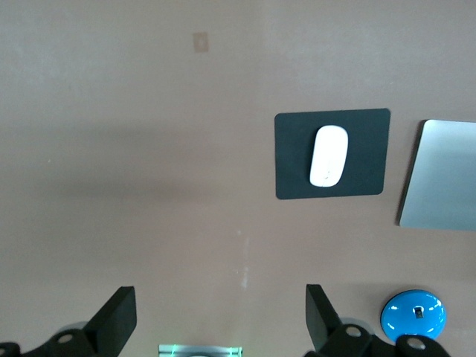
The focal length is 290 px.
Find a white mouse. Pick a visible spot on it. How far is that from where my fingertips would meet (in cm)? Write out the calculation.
Where the fingertips would meet: pixel (222, 290), depth ≈ 16.4 cm
White mouse: pixel (331, 144), depth ≈ 50.6 cm
Ahead = object depth - fingertip depth = 50.6 - 16.4 = 34.2 cm
Right of the fingertips ≈ 17.0 cm
Down from the fingertips ≈ -12.7 cm
Straight-line distance = sqrt(ahead^2 + right^2 + down^2) = sqrt(34.2^2 + 17.0^2 + (-12.7)^2) = 40.2 cm
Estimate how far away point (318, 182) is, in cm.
53.3
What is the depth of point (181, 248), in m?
0.586
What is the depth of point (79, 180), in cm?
53.7
